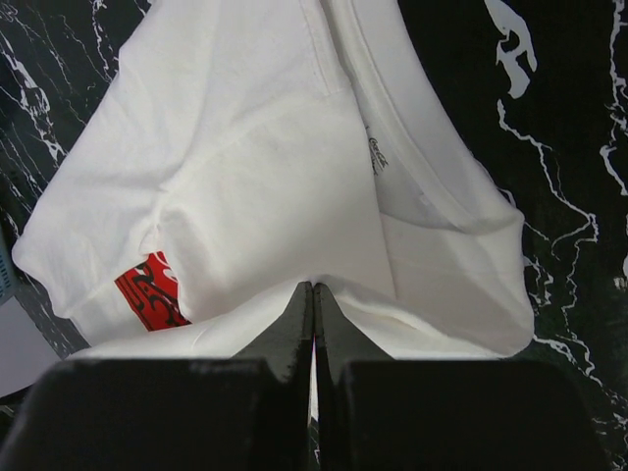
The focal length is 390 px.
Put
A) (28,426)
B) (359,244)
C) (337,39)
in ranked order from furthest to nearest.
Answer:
(359,244), (337,39), (28,426)

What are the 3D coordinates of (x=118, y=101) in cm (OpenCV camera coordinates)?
(-15.2, -10.5, 29.0)

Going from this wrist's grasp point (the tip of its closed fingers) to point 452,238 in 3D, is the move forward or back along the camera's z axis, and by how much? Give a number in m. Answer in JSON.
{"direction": "forward", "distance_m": 0.051}

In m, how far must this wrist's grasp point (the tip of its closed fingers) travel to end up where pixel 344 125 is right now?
0.10

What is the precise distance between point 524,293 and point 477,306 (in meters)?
0.03

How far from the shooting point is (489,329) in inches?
8.30

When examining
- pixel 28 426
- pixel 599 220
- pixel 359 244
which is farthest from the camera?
pixel 359 244

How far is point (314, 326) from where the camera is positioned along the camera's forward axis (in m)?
0.10

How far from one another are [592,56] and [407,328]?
5.89 inches

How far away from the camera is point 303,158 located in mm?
224

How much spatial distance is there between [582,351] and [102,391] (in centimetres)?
22.4

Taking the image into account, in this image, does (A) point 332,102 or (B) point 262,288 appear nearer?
(A) point 332,102

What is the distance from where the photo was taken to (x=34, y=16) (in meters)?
0.30

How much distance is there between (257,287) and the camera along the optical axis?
30.3 cm

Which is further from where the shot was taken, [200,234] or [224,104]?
[200,234]

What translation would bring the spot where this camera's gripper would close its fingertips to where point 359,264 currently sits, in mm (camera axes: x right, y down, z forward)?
(27, -4, 88)

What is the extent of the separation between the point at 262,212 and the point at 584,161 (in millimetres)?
182

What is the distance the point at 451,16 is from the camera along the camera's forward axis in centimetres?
15.6

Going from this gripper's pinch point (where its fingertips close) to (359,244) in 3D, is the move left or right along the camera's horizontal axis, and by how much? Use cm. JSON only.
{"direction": "right", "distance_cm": 2.7}

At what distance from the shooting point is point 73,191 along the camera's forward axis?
0.40 m

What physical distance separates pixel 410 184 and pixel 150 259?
28.3 cm

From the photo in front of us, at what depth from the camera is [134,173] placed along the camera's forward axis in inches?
12.62

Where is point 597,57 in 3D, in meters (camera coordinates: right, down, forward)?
(0.102, -0.067, 0.139)

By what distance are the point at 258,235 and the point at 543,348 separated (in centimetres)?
18.7

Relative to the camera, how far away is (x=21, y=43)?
32.9cm

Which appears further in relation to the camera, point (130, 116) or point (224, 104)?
point (130, 116)

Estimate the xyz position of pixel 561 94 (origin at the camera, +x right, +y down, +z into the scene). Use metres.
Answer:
(0.096, -0.057, 0.149)
